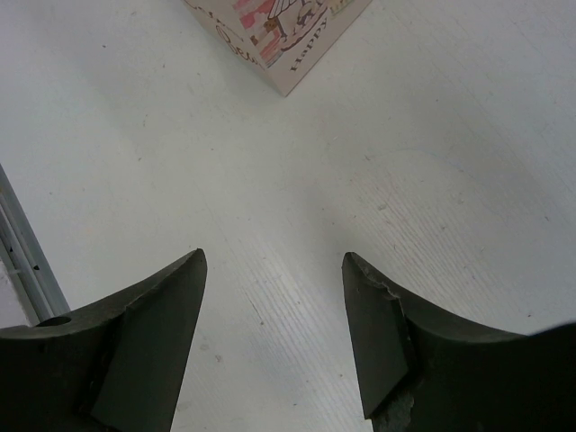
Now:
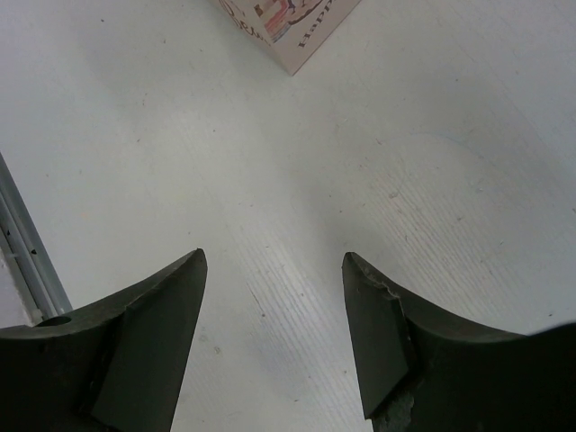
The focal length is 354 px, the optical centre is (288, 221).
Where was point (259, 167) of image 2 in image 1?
[256, 183]
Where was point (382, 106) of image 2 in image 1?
[369, 125]
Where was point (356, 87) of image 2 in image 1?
[345, 108]
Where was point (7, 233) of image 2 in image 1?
[10, 250]
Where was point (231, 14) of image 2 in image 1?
[228, 41]
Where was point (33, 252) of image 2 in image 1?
[36, 268]
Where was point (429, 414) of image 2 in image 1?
on the gripper
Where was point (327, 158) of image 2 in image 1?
[319, 174]
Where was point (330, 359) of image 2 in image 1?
[327, 364]
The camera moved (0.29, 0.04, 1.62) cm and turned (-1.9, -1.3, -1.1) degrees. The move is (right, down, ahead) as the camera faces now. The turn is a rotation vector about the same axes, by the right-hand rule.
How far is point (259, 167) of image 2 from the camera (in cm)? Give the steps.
Same point in image 1: (256, 183)
Lens distortion: small
With the camera's turn undone = (256, 183) rotated by (1.9, 1.3, 1.1) degrees = (265, 171)
Disparity in x = 265 - 259 = 6 px, too small to triangulate
Estimated depth: about 27.8 cm
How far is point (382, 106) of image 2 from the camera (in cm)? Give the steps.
Same point in image 1: (369, 125)
Lens distortion: small
With the camera's turn undone = (369, 125) rotated by (1.9, 1.3, 1.1) degrees = (380, 113)
Disparity in y = 113 - 106 = 7 px, too small to triangulate
Estimated depth: about 25.8 cm
